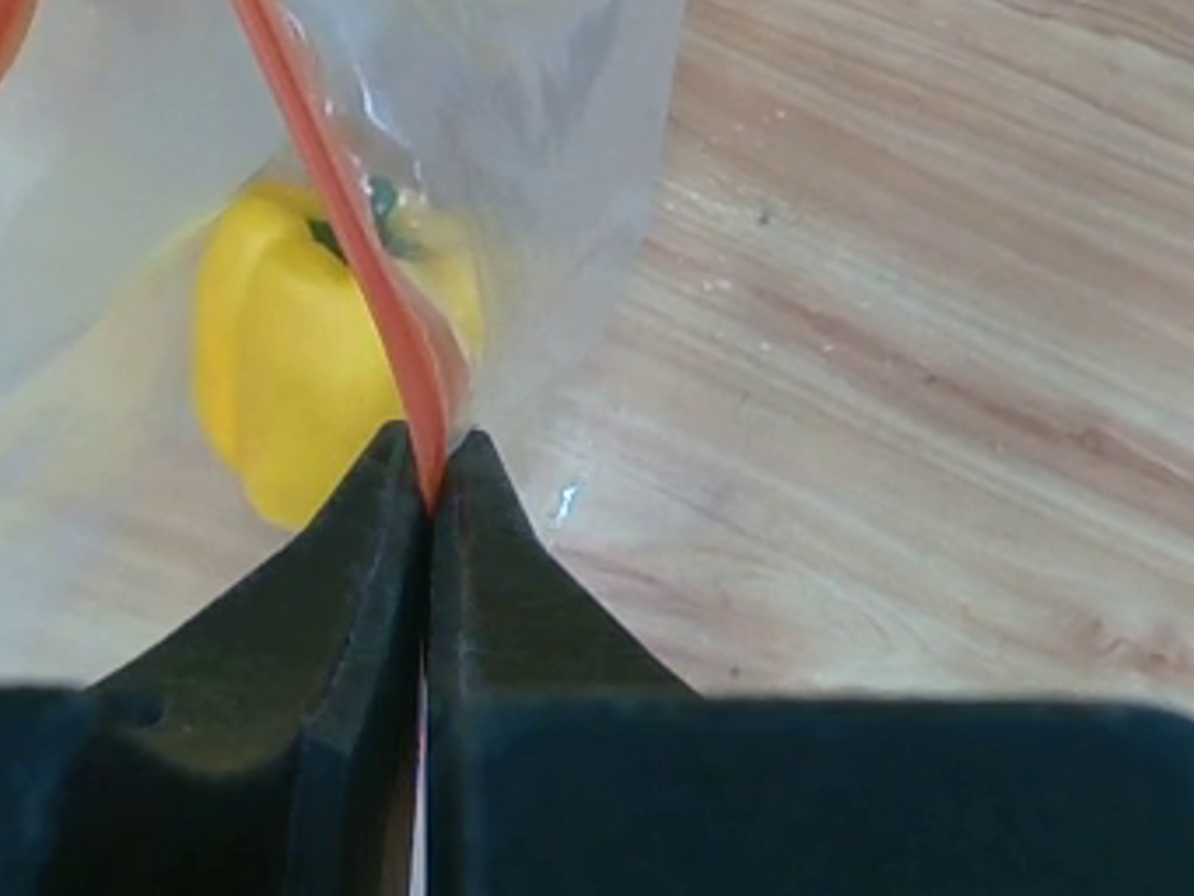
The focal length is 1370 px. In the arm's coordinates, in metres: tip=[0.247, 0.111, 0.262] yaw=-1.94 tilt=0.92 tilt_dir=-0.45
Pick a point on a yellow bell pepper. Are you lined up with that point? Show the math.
Yellow bell pepper: pixel (288, 362)
Going straight down, the gripper lands at: (377, 393)
Error right in the picture: about -0.023 m
Error up in the picture: about 0.009 m
Picture right, in the arm's axes = (cos(yaw), sin(yaw)) = (cos(-1.94), sin(-1.94)) = (-0.361, -0.933)
Picture up, in the arm's axes = (-sin(yaw), cos(yaw)) = (0.933, -0.361)
Move = error right * picture right + error up * picture up = -0.023 * (-0.361, -0.933) + 0.009 * (0.933, -0.361) = (0.017, 0.018) m
Target = tip + move = (0.247, 0.111) + (0.017, 0.018) = (0.264, 0.129) m
Distance to move = sqrt(0.017^2 + 0.018^2) = 0.025 m
Lined up (within 0.02 m)? 0.025 >= 0.02, so no
